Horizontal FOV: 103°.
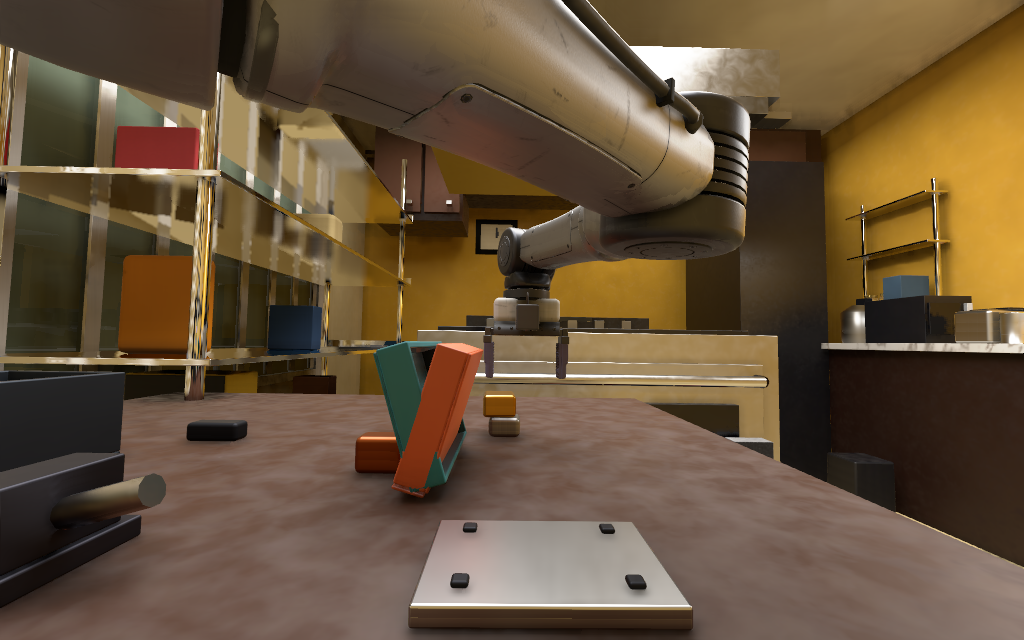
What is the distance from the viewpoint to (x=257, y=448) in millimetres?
536

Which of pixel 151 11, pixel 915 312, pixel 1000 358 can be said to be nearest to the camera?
pixel 151 11

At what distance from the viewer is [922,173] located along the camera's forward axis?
2.62m

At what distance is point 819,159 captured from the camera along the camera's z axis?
128.84 inches

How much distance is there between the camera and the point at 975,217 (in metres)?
2.32

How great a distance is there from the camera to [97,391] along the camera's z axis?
46.8cm

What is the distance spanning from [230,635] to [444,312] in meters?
3.71

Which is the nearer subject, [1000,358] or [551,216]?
[1000,358]

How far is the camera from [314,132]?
160.3cm

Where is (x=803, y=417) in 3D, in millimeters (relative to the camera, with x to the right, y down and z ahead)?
(1962, 656, 2761)

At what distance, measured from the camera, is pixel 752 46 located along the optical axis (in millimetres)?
2451

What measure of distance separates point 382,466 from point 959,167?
3.55 metres

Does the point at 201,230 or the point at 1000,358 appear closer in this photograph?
the point at 201,230

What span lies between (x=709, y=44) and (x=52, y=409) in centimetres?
312.8

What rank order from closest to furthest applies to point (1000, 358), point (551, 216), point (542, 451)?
point (542, 451), point (1000, 358), point (551, 216)

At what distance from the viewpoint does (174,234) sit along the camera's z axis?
4.821 ft

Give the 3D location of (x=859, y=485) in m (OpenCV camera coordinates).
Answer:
(1.861, 0.886, 2.196)

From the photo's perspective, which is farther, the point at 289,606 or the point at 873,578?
the point at 873,578

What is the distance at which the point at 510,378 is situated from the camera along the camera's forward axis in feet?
4.16

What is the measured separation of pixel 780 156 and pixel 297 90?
12.988 feet

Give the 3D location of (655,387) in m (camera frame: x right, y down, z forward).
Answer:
(0.479, 0.225, 1.370)

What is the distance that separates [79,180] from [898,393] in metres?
3.52

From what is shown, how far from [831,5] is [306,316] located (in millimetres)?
3087
